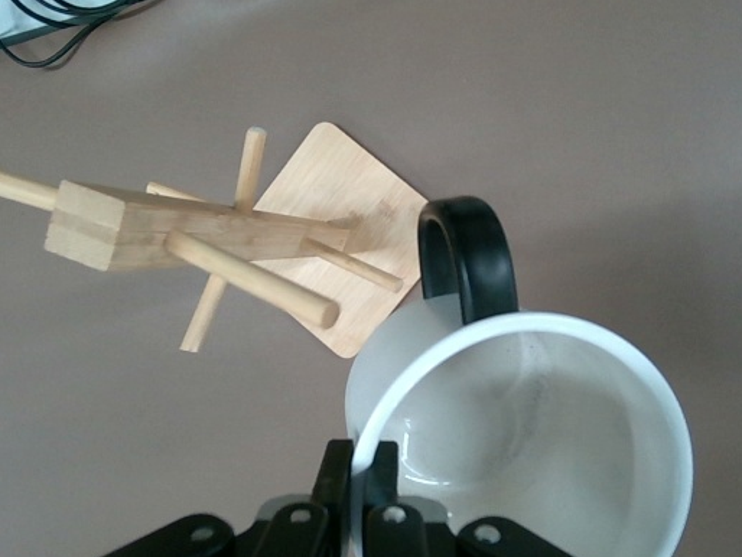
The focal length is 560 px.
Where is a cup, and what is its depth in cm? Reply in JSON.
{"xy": [533, 419], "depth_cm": 22.4}
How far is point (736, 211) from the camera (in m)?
0.469
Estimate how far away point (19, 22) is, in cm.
55.5
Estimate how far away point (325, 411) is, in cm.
53.3
